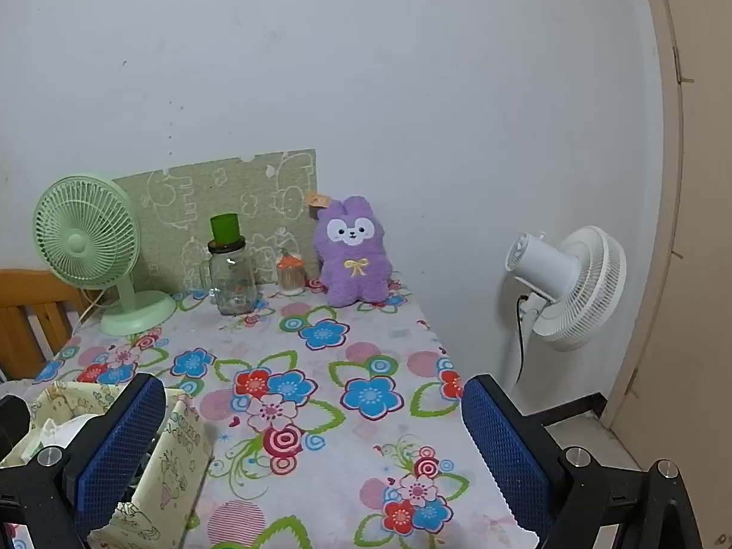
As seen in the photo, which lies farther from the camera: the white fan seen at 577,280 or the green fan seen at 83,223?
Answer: the white fan
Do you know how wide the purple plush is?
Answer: 0.120m
